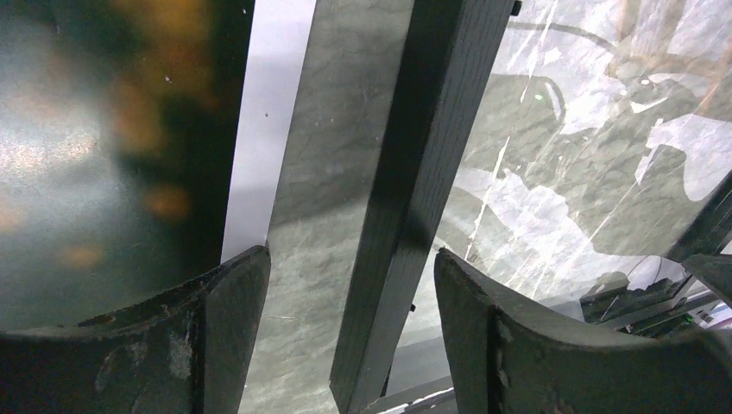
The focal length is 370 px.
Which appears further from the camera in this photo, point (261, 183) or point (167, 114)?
point (261, 183)

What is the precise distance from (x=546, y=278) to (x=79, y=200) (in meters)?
0.27

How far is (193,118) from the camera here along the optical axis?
0.11m

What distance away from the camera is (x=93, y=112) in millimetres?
101

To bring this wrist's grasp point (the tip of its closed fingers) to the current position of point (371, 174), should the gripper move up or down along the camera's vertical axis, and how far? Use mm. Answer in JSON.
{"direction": "up", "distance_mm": 32}

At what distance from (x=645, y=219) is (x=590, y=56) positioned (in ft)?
0.58

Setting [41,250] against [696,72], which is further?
[696,72]

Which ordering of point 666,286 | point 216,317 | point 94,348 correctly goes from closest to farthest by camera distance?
point 94,348
point 216,317
point 666,286

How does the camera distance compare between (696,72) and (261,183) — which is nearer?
(261,183)

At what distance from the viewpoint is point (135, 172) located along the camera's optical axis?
0.11 metres

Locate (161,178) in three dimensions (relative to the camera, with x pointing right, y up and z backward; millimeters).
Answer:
(-65, 10, -118)

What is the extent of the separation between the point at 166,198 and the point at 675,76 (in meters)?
0.26

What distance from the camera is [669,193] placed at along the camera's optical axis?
274 millimetres

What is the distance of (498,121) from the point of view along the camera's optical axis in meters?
0.17

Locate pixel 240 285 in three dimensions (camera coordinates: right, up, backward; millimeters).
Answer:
(-38, -23, -115)

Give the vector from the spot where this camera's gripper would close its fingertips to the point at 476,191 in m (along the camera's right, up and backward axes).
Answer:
(0.061, 0.026, -0.036)

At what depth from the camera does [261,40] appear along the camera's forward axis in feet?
0.35

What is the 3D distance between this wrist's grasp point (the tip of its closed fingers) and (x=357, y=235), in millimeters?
21

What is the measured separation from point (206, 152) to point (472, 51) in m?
0.09

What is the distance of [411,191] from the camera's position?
0.13m

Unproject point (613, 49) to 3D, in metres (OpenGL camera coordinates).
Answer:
(0.115, 0.074, -0.171)

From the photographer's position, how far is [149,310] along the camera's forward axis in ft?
0.27

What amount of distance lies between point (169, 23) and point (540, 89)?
0.484 feet

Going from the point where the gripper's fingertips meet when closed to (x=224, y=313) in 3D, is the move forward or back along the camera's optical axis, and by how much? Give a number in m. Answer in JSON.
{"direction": "back", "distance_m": 0.047}

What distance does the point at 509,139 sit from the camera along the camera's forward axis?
0.17 metres

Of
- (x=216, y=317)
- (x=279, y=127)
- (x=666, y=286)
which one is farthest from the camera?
(x=666, y=286)

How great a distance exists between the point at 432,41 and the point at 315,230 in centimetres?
8.6
